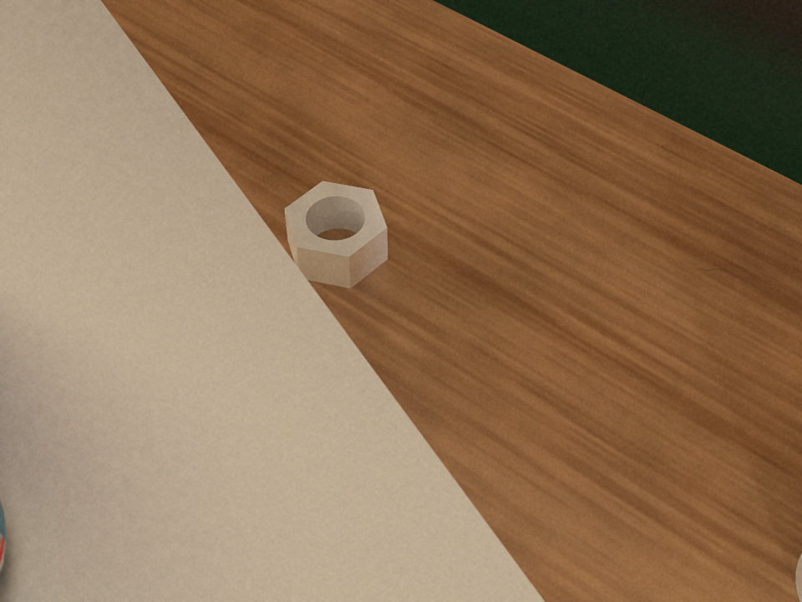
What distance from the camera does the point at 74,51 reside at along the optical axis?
385 mm

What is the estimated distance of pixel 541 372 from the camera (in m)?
0.535

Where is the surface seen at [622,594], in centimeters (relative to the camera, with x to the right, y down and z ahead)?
(7.8, 10.4, 47.5)

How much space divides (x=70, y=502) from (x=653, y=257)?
13.32 inches

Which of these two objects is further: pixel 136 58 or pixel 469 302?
pixel 469 302

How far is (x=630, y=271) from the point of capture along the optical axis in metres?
0.568

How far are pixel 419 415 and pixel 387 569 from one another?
241mm

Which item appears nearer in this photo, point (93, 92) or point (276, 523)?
point (276, 523)

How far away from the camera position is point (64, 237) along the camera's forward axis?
341 millimetres

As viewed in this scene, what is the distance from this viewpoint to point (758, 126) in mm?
667

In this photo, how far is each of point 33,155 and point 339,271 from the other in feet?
0.692

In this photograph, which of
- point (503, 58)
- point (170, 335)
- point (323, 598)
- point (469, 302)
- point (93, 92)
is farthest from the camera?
point (503, 58)

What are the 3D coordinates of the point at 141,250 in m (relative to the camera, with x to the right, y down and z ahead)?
(-0.065, -0.013, 0.338)

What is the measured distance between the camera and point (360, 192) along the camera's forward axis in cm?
56.9

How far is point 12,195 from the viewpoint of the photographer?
1.149 ft

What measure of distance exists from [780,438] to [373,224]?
0.183 metres

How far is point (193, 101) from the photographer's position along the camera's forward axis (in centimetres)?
63.5
